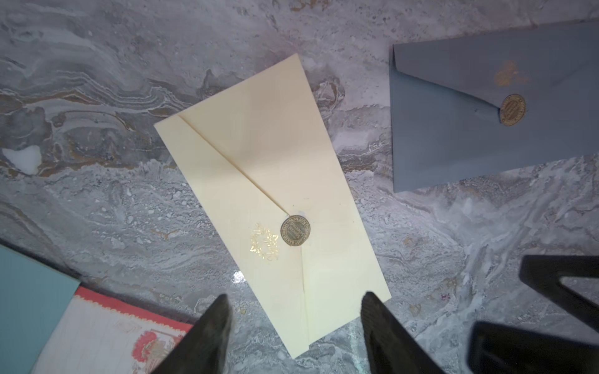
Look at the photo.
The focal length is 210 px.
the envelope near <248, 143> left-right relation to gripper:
Left
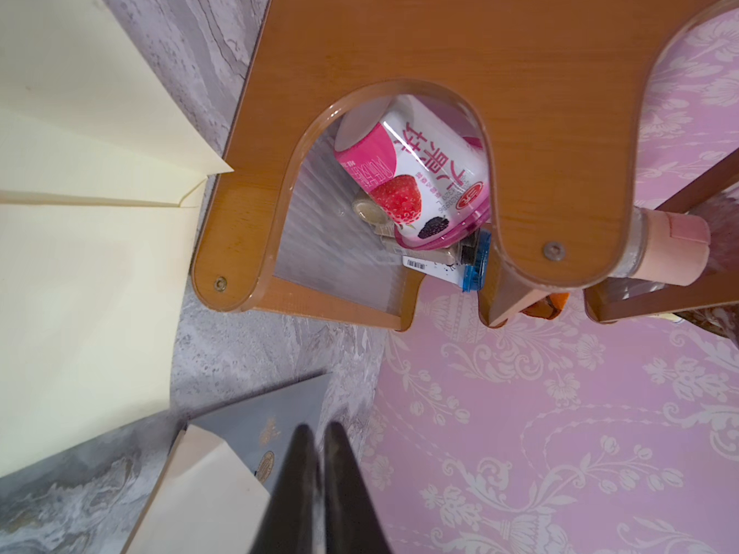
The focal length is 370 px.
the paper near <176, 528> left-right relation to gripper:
Left
